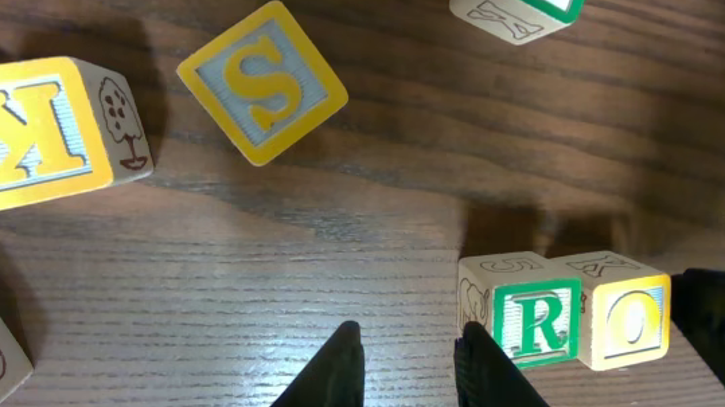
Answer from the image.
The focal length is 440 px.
[request] Forward gap along the gripper's axis between gripper tips and the yellow cube at (626, 288), in metres?
[reply] 0.041 m
[request] is the block at (258, 77) more right than the gripper fingers
[reply] No
[request] Along the tool's pointing axis, how far past the tip is the block at (258, 77), in metres?
[reply] 0.036 m
[request] Relative to my fingertips, how far to the side is the yellow cube at (626, 288), in metres?
[reply] Right 0.071 m
